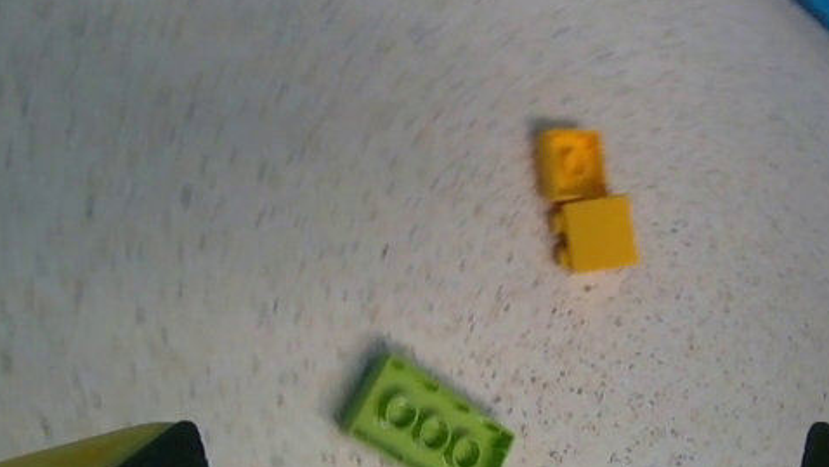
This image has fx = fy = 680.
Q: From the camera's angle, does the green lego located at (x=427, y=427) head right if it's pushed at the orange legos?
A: yes
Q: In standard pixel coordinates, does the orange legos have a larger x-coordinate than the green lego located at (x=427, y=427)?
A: yes
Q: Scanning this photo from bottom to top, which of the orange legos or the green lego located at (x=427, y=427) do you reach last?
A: the orange legos
